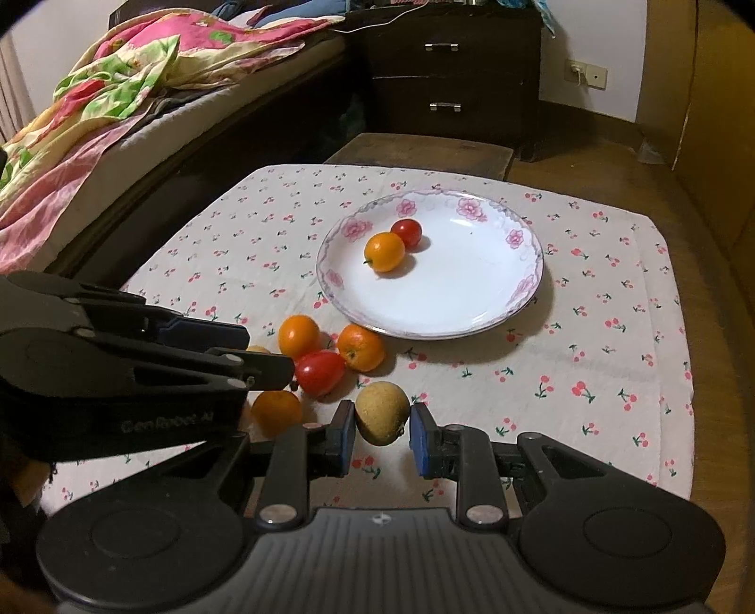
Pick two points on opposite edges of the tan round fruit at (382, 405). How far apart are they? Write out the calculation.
Physical size ≈ 2.7 cm
Edges: (382, 381), (382, 446)
Size in the image = 446 - 381 = 65 px
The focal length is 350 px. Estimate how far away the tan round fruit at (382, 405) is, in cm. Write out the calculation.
Depth = focal length · physical size / size in the image = 350 · 2.7 / 65 = 14.5 cm
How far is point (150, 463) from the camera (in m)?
0.219
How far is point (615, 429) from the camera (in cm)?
19.3
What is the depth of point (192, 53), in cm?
52.2
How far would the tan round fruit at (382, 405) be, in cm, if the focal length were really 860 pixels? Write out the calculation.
Depth = focal length · physical size / size in the image = 860 · 2.7 / 65 = 35.7 cm
